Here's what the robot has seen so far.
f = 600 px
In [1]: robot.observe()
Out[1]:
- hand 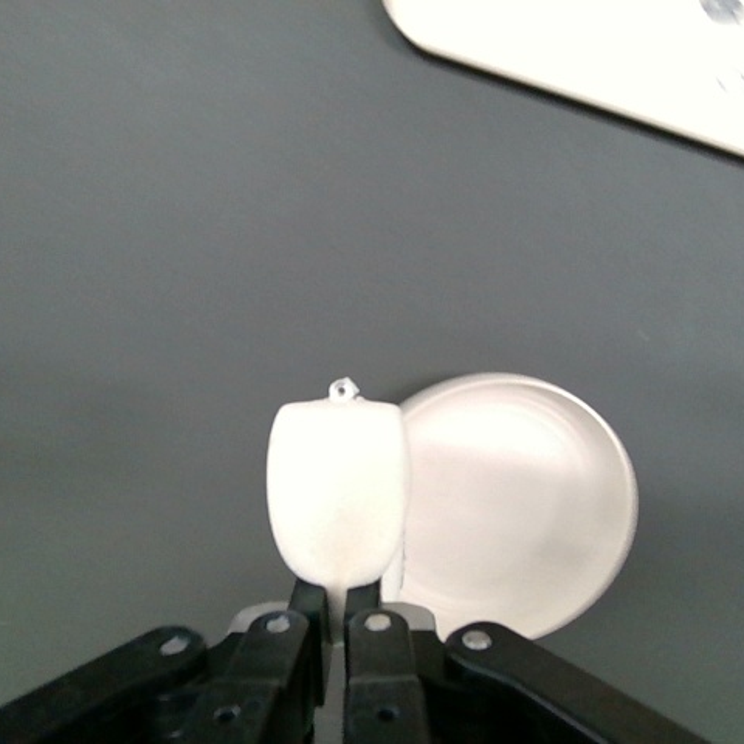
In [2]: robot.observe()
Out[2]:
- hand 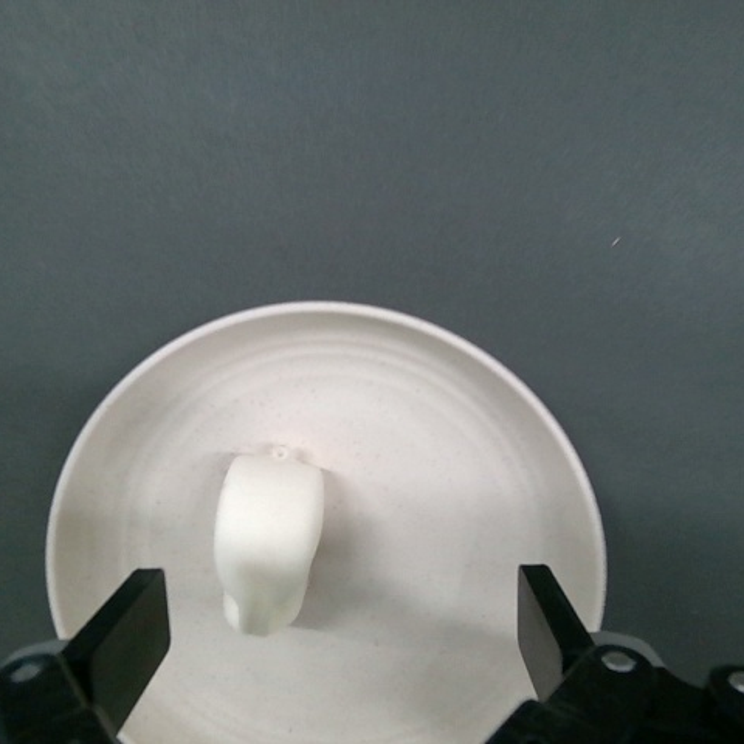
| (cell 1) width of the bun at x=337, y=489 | 33 mm |
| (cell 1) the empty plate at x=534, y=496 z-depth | 422 mm |
